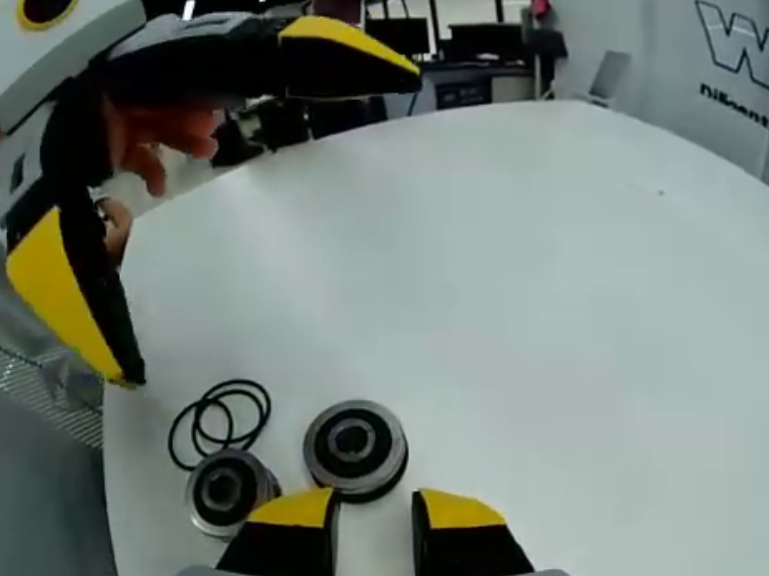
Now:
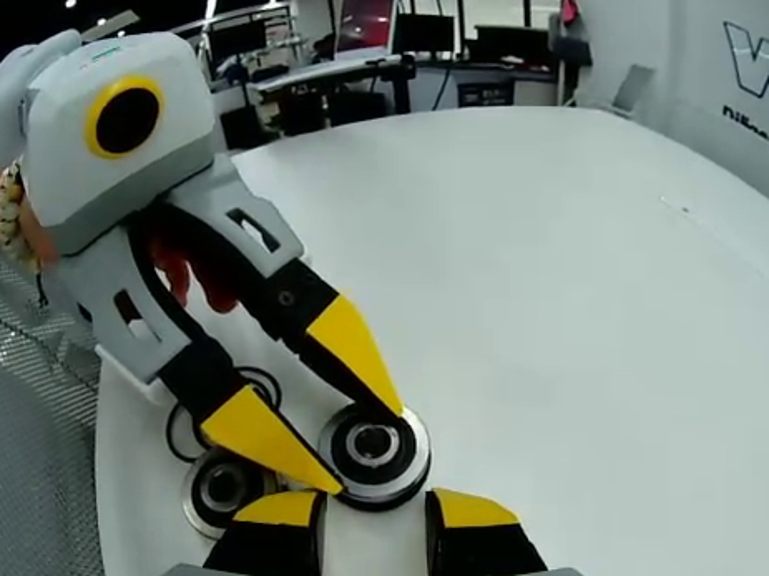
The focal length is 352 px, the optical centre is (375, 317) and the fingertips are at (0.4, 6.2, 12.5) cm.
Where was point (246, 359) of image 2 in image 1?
[236, 372]
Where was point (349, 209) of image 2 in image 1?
[329, 221]
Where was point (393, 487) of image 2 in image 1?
[370, 479]
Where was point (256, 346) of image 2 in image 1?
[244, 357]
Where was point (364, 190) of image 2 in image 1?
[343, 200]
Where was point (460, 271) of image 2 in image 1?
[436, 272]
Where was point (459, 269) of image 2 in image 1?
[434, 270]
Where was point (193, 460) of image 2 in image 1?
[193, 468]
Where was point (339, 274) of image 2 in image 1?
[321, 284]
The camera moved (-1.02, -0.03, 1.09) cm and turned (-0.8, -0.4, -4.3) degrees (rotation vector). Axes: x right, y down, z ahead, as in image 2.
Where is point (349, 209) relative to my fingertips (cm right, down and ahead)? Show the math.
In image 1: (329, 221)
Lens distortion: too large to triangulate
Estimated depth ≈ 29.1 cm
Right of the camera ≈ -2.2 cm
Down from the camera ≈ -9.2 cm
From the fingertips = (right, down, depth) − fingertips = (-2.2, -9.2, 29.1) − (0.4, 6.2, 12.5) = (-2.6, -15.4, 16.6) cm
Between the fingers? no
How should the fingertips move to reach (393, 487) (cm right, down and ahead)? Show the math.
In image 1: (370, 479)
Lens distortion: small
Without the rotation = (370, 479) rotated by (0.8, 0.4, 4.3) degrees = (361, 472)
Shift in x = 361 − 393 = -32 px
Pixels from centre = 361 − 375 = -14 px
Depth = (focal length × move right − pixels from centre × move ahead) / shift = (352 × (-1.02) − (-14) × 1.09) / (-32) = (-359.04 − (-15.26)) / (-32) = -343.78 / (-32) = 10.7 cm
Right of the camera ≈ 0.6 cm
Down from the camera ≈ 5.6 cm
From the fingertips = (right, down, depth) − fingertips = (0.6, 5.6, 10.7) − (0.4, 6.2, 12.5) = (0.2, -0.6, -1.8) cm
Between the fingers? yes
